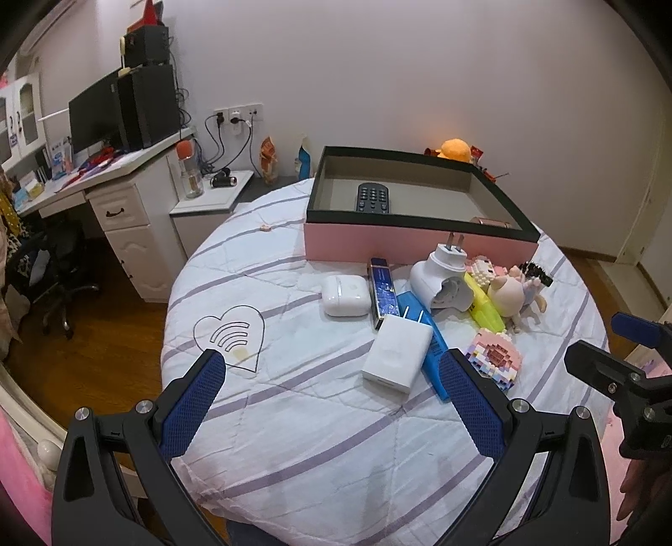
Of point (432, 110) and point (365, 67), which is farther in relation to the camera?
point (432, 110)

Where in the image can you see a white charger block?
(398, 353)

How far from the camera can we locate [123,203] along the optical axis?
0.711 m

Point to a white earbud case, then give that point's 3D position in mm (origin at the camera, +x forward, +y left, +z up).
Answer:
(345, 295), at (219, -13, -16)

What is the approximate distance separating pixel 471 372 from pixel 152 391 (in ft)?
3.766

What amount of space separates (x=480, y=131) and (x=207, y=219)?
4.475 feet

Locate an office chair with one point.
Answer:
(54,269)

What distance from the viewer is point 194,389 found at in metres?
0.078

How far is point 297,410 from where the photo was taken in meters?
0.159

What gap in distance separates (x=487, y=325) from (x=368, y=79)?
1147mm

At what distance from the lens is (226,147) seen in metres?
1.101

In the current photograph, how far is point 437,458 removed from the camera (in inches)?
5.11

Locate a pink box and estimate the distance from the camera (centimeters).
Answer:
(420, 241), 25.1 centimeters

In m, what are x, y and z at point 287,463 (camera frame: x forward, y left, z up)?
(0.131, 0.027, -0.119)

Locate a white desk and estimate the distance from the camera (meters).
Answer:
[126, 197], 0.698 meters

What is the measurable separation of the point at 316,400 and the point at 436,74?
130.9 centimetres

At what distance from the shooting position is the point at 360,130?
1066 millimetres

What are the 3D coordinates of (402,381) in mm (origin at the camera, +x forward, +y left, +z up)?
(158, -48, -70)

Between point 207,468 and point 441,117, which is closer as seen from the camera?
point 207,468

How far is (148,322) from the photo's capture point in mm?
1047

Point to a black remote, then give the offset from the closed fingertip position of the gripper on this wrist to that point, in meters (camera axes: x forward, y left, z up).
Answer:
(373, 197), offset (0.207, -0.060, 0.142)

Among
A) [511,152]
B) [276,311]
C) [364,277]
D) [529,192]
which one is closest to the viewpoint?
[276,311]

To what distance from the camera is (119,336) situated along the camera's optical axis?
38.31 inches
